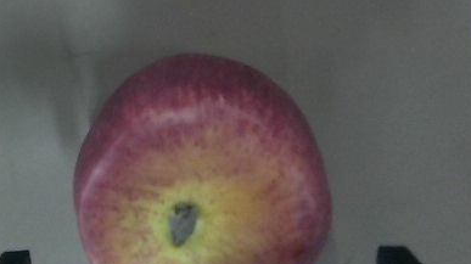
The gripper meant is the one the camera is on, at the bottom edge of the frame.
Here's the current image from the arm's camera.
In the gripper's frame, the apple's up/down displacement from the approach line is 0.8 inches up.
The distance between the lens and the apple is 6.0 inches.
